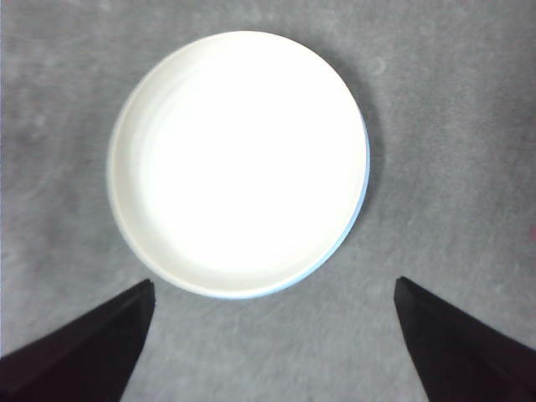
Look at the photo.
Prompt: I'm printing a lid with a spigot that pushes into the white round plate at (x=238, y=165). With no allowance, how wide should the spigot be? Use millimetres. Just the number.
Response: 208

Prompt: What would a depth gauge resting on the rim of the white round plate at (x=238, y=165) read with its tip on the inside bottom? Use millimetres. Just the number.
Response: 22

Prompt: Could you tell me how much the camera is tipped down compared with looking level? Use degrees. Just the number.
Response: 71

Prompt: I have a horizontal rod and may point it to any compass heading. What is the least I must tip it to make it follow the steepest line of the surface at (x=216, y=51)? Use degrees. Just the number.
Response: 34

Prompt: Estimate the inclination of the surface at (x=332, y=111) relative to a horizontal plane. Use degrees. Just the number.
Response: 41

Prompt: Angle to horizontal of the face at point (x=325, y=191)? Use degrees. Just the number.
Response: 20

